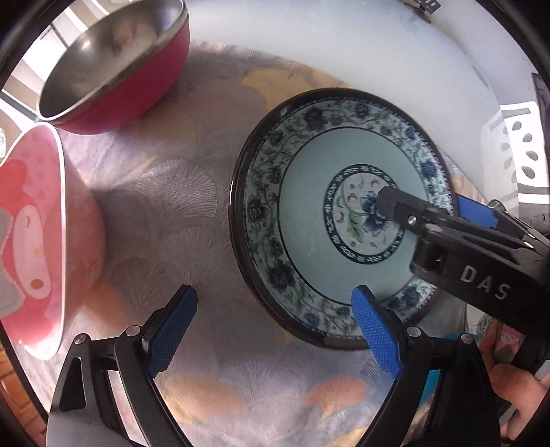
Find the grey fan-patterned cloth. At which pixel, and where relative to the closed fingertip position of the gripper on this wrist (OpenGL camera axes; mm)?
(165, 206), offset (-66, 49, 14)

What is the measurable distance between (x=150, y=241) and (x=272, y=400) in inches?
5.28

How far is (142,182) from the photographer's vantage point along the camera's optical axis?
0.380ft

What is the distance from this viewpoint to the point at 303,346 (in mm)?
122

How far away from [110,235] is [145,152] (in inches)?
2.41

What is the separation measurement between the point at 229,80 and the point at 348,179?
0.117m

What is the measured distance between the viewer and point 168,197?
0.385 feet

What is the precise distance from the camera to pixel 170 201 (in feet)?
0.385

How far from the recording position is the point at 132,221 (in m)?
0.113

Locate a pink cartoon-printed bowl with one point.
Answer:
[31,241]

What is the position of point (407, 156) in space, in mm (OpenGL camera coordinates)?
(102, 56, -132)

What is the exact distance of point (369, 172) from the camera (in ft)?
0.428

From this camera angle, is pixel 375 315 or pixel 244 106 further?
pixel 244 106

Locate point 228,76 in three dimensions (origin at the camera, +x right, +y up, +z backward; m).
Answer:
(-0.035, 0.120, -0.132)

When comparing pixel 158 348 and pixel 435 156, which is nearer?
pixel 158 348

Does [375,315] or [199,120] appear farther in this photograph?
[199,120]

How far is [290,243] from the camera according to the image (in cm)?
12.2

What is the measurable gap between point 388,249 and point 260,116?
0.128 m

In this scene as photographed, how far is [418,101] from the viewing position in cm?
15.5
